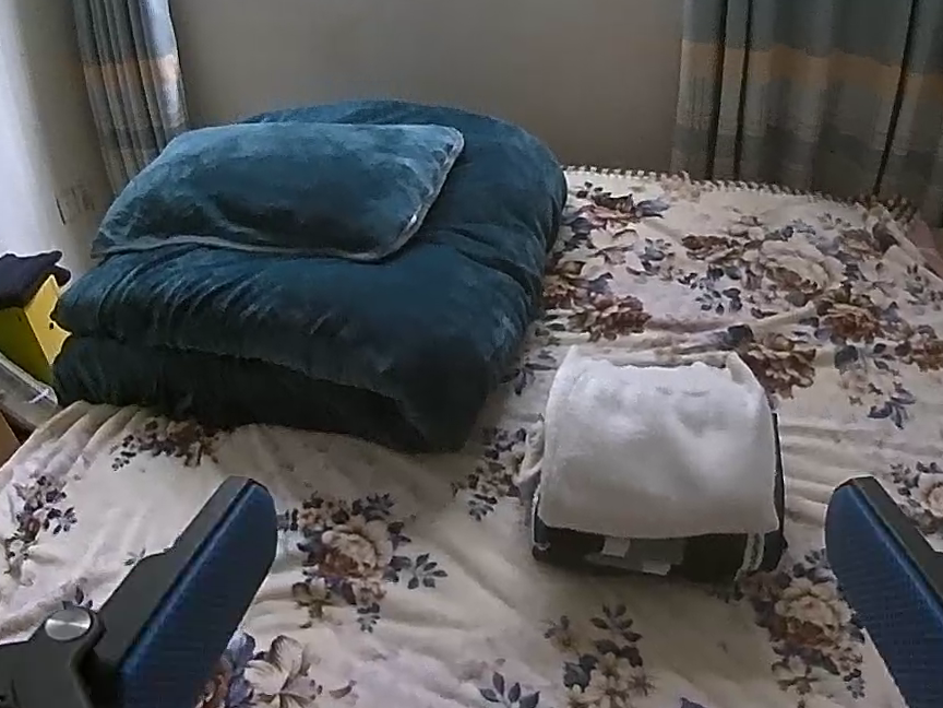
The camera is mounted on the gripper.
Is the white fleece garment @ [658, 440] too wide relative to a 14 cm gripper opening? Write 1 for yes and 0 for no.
1

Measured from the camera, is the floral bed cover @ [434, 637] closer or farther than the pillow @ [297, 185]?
closer

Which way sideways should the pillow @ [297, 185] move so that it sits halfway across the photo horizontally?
right

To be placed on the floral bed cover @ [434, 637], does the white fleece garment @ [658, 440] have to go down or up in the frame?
down

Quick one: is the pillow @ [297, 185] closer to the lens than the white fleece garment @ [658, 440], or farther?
farther

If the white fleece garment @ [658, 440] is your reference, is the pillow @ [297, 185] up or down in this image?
up

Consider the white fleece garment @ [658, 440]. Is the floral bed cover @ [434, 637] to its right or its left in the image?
left

